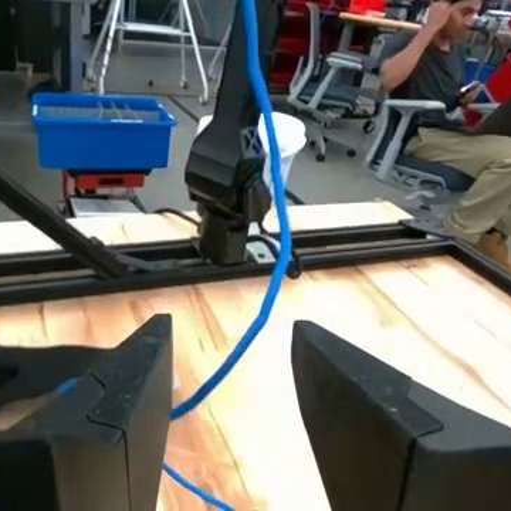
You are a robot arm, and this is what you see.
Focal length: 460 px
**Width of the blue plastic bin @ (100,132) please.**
I'd put it at 522 millimetres.

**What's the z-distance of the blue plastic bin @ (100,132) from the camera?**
1793 millimetres or so.

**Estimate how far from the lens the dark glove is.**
Around 365 millimetres.

